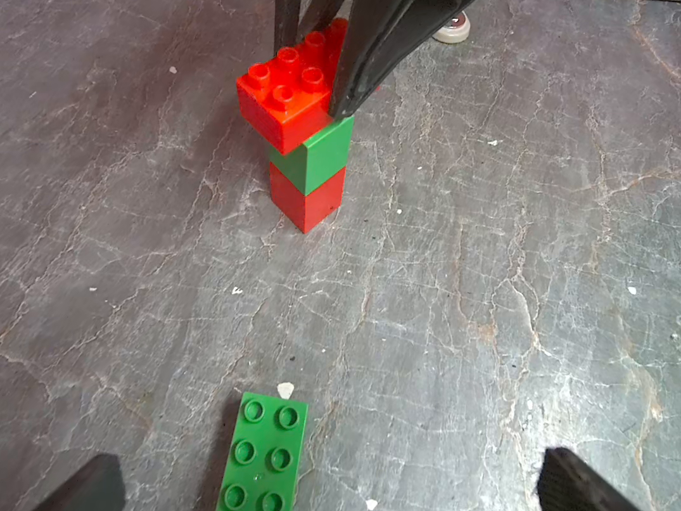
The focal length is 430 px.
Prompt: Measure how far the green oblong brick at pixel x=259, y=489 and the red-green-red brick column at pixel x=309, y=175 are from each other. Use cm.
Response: ~13.6 centimeters.

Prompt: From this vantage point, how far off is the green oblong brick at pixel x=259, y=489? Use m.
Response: ~0.188 meters.

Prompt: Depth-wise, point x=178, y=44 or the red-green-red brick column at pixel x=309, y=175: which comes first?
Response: The red-green-red brick column at pixel x=309, y=175.

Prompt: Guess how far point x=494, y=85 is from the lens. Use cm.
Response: ~33.9 centimeters.

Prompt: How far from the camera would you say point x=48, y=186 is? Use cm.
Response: ~26.5 centimeters.

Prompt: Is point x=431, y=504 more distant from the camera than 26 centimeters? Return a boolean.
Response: False

